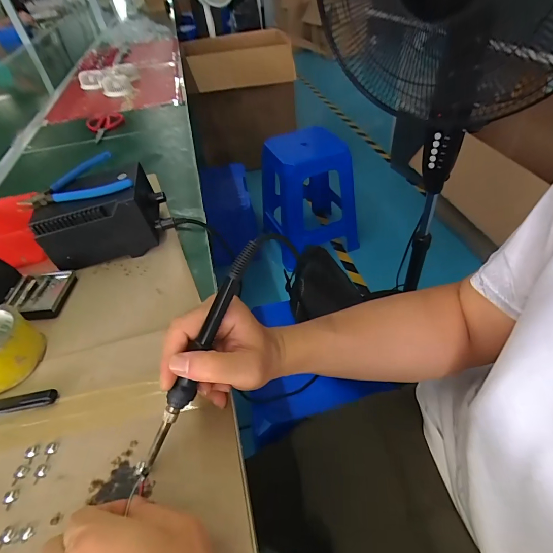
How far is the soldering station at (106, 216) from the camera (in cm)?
48.7
